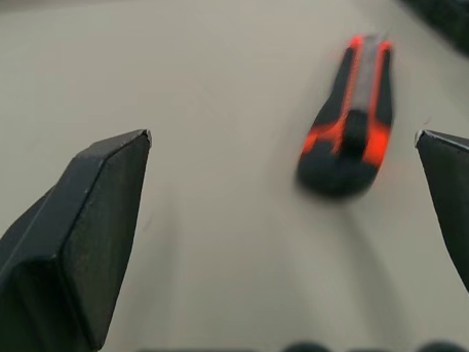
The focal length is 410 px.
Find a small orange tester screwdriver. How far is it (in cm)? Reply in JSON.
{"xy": [347, 142], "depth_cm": 18.6}
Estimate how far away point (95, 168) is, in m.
0.073
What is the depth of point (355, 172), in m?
0.178
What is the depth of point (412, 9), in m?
0.328
